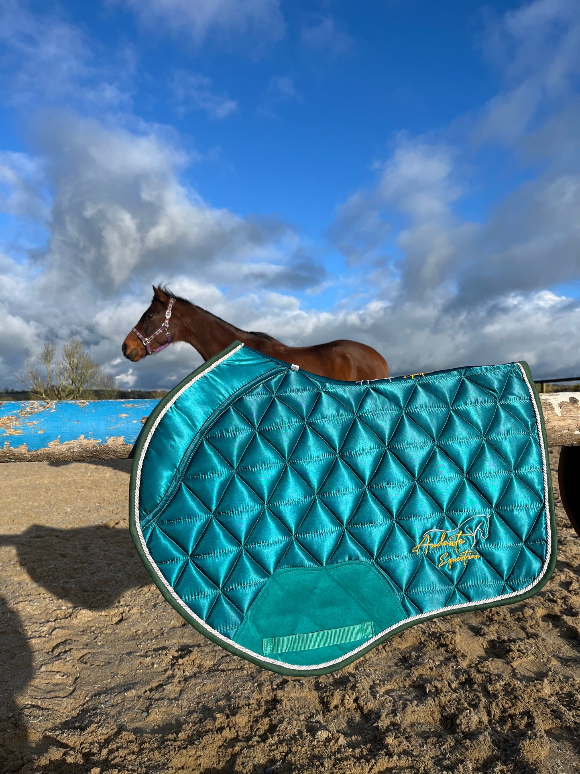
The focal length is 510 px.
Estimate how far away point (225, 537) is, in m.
0.875
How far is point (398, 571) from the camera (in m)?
0.919
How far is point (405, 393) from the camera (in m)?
0.947
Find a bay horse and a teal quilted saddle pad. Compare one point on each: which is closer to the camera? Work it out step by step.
Bay horse: pixel (221, 334), depth ≈ 337.4 cm
Teal quilted saddle pad: pixel (340, 503), depth ≈ 90.2 cm
Depths: 90.2 < 337.4
Answer: teal quilted saddle pad
